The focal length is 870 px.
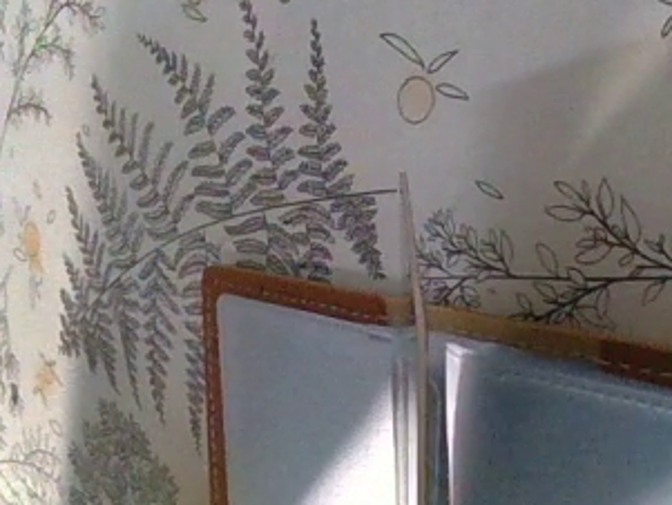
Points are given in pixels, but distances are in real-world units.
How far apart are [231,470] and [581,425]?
0.323ft

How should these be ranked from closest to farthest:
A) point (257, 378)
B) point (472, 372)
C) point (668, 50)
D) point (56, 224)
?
point (668, 50) → point (472, 372) → point (257, 378) → point (56, 224)

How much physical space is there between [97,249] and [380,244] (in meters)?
0.119

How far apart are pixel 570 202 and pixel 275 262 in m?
0.076

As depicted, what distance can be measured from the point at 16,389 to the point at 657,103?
26.4 centimetres

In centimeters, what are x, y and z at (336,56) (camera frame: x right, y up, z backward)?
(0.0, 3.6, -15.9)

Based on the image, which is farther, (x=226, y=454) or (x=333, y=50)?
(x=226, y=454)

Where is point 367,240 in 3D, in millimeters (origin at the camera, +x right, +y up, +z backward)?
(6, 2, -159)

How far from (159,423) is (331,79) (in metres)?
0.114

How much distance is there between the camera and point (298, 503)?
178mm

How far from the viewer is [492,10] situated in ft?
0.426

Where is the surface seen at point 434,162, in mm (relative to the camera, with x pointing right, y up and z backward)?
(16, 15, -143)

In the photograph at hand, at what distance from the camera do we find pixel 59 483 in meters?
0.295

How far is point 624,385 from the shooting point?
0.371ft

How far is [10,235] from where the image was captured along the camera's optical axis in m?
0.302

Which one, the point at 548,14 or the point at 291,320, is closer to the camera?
the point at 548,14

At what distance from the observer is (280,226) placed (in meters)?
0.179

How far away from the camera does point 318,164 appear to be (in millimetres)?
167

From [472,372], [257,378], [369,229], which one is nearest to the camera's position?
[472,372]

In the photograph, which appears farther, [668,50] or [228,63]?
[228,63]

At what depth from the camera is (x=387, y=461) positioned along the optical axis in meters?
0.153

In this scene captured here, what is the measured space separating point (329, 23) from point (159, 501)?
0.465 ft

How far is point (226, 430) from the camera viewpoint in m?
0.195
